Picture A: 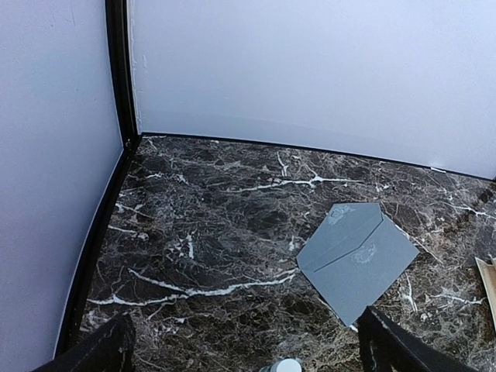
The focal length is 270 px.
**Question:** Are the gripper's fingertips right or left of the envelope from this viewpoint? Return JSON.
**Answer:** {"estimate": "left"}

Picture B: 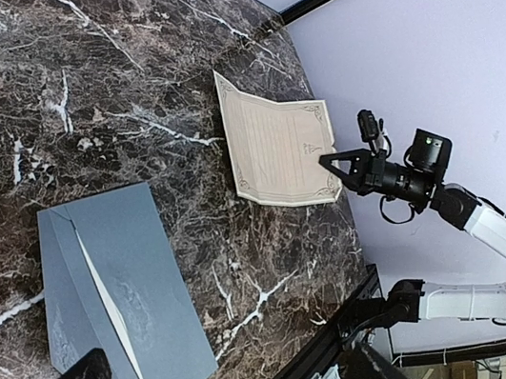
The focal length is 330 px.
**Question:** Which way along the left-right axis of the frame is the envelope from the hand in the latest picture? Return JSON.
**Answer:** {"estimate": "left"}

